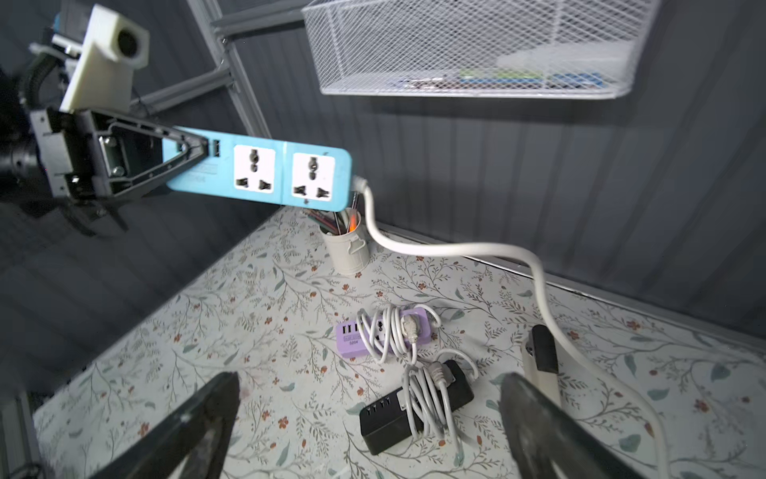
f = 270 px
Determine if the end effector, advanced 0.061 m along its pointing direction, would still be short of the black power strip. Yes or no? Yes.
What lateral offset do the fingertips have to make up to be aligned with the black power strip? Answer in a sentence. The lateral offset of the black power strip from the gripper fingertips is 0.016 m right.
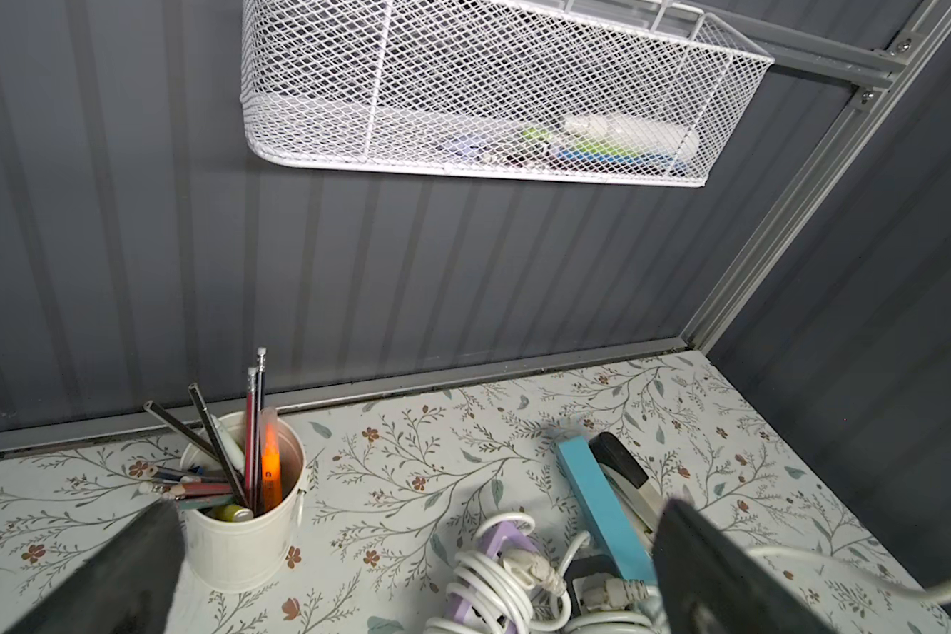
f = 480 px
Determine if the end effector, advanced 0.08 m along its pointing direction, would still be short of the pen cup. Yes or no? Yes.
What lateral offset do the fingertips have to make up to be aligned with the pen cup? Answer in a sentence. The lateral offset of the pen cup from the gripper fingertips is 0.138 m left.
